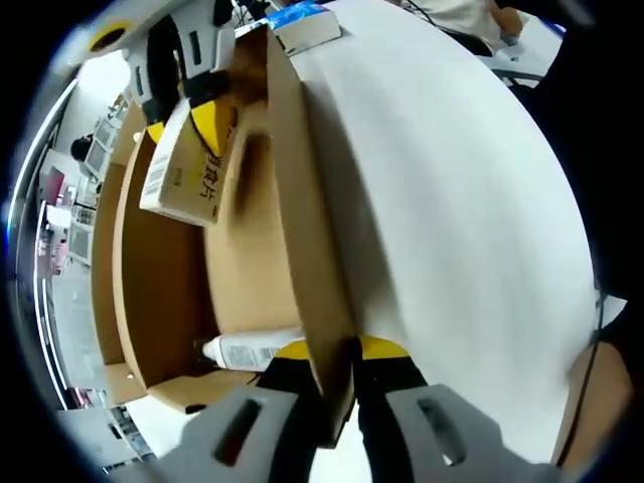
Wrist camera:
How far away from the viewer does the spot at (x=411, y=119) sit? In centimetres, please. Roughly 15.3 centimetres.
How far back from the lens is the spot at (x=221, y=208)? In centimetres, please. Roughly 18.3 centimetres.
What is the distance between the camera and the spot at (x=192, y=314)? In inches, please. Roughly 6.2 inches.
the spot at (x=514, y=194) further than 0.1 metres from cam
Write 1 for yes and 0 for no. 1
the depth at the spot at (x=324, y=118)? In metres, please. Roughly 0.173 metres.
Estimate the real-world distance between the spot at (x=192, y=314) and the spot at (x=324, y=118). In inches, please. Roughly 8.8 inches.
